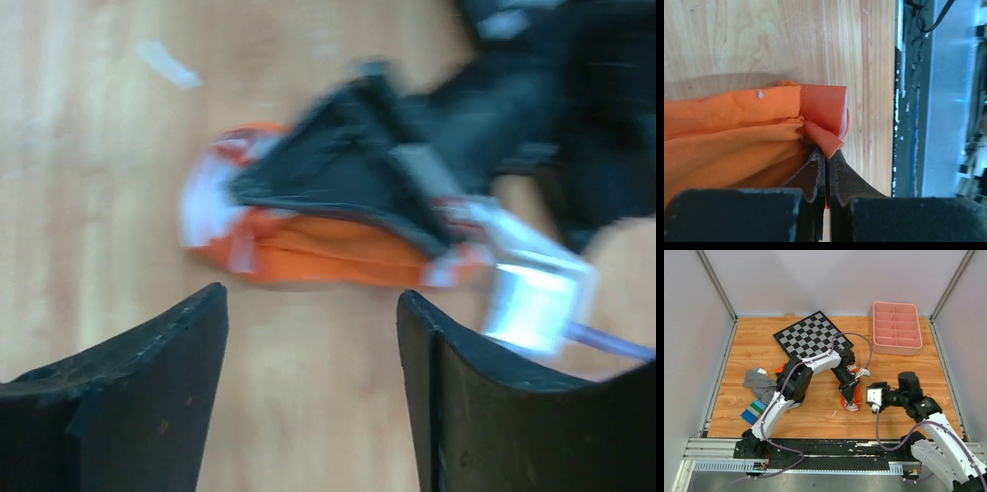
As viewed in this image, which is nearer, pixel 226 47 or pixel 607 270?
pixel 226 47

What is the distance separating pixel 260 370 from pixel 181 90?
175mm

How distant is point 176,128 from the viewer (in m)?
0.256

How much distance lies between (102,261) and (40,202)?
4.2cm

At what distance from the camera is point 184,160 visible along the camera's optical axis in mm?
257

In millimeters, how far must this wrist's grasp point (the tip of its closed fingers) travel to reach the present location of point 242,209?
109

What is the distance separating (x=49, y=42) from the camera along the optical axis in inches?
8.91

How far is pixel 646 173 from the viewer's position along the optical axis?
0.220 meters

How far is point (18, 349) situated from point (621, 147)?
0.315 m

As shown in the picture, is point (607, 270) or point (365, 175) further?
point (607, 270)

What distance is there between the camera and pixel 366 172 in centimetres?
22.3

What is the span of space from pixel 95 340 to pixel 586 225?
28.1 cm

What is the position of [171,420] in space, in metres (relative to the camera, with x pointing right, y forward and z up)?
(-0.035, 0.099, -0.039)

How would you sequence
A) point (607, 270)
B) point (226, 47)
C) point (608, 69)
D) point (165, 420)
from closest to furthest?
point (165, 420)
point (608, 69)
point (226, 47)
point (607, 270)

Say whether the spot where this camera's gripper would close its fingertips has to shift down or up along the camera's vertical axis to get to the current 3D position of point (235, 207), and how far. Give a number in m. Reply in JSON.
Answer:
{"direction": "up", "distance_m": 0.038}

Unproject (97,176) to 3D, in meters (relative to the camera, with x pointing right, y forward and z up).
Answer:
(-0.123, 0.234, 0.037)

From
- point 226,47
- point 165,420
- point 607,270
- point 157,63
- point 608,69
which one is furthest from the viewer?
point 607,270

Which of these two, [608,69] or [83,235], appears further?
[83,235]

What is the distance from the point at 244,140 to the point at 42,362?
160mm

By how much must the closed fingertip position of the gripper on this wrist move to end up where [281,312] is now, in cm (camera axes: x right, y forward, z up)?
(-2.4, 13.2, -2.6)

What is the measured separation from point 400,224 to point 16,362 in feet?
0.646

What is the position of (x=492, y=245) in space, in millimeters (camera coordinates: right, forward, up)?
(76, 202, 0)

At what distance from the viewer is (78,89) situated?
0.761 ft

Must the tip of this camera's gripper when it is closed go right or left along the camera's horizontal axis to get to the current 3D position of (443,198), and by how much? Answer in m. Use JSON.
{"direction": "right", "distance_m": 0.057}

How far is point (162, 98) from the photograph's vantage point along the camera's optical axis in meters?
0.253

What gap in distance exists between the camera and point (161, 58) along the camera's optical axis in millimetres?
254

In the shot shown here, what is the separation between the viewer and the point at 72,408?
0.202 ft
